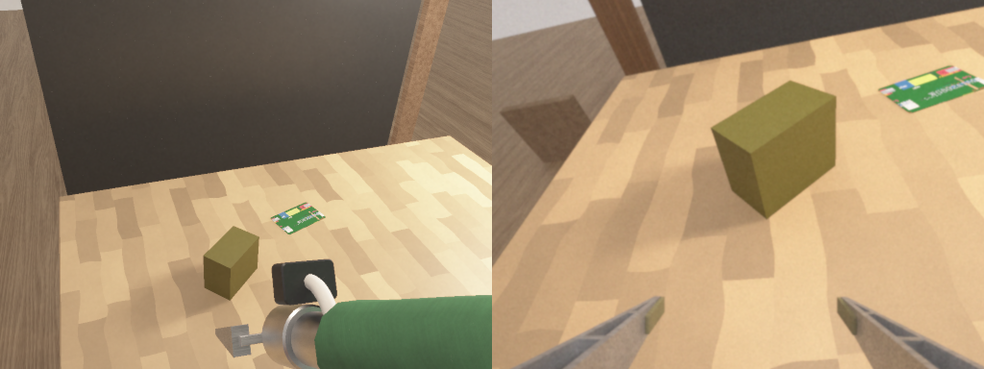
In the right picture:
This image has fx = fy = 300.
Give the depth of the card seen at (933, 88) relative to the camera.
0.293 m
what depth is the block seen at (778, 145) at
0.193 m
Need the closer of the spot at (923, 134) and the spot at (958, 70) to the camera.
The spot at (923, 134)
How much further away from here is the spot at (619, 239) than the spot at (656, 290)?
0.041 m
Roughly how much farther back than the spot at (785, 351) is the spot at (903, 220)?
0.039 m
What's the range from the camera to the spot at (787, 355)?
0.158 m
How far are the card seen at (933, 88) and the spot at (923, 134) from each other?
0.075 m
